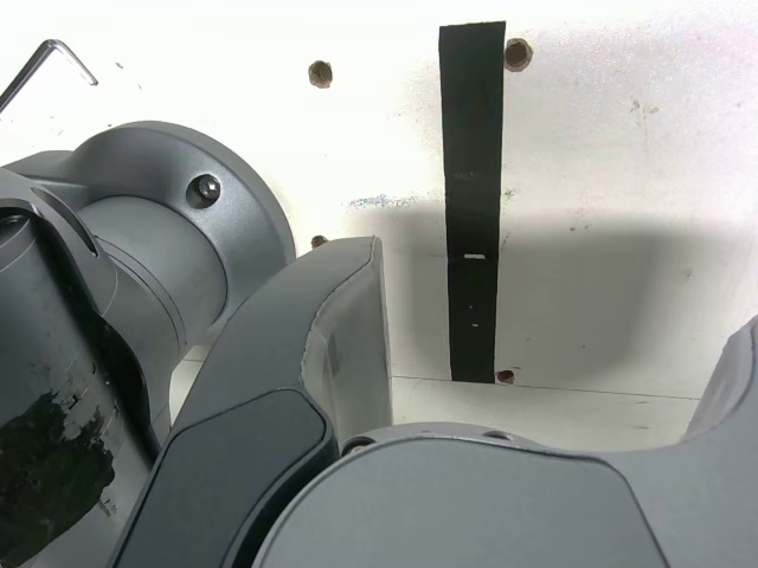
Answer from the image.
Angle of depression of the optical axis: 55 degrees
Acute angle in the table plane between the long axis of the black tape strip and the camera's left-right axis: 84 degrees
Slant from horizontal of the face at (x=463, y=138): 0 degrees
